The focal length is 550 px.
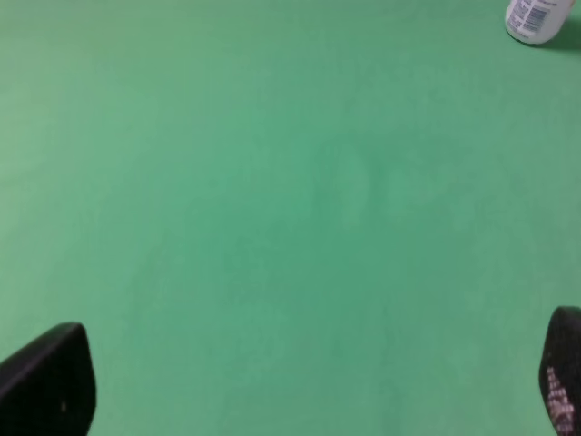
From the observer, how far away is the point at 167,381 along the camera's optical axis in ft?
1.152

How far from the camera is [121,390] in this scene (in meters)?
0.347

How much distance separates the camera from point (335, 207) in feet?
1.400

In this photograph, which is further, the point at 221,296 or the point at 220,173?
the point at 220,173

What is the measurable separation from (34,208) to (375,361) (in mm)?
274

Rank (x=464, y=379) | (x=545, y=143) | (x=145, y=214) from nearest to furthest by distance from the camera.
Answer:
(x=464, y=379) < (x=145, y=214) < (x=545, y=143)

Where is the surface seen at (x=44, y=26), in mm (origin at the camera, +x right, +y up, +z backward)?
(-234, 180, -532)

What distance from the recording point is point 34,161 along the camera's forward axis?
1.458ft

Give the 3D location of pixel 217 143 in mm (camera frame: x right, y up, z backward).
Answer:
(-60, 59, -459)

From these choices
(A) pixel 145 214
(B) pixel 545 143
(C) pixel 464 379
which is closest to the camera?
(C) pixel 464 379

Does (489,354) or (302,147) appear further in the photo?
(302,147)

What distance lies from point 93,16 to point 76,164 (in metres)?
0.181

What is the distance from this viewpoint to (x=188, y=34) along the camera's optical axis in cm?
53.0

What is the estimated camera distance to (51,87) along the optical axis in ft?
1.605

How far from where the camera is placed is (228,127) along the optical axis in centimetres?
46.8

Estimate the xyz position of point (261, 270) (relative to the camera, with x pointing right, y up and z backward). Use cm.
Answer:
(-2.0, -4.0, -39.5)

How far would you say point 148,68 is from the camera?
1.656ft

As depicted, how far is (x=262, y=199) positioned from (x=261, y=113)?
90 mm

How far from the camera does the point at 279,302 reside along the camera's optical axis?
0.382 meters

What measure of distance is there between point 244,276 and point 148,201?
0.327 ft

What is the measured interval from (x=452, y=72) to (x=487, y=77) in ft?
0.110

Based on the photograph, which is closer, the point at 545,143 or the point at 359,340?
the point at 359,340

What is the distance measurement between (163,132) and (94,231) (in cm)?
10.5
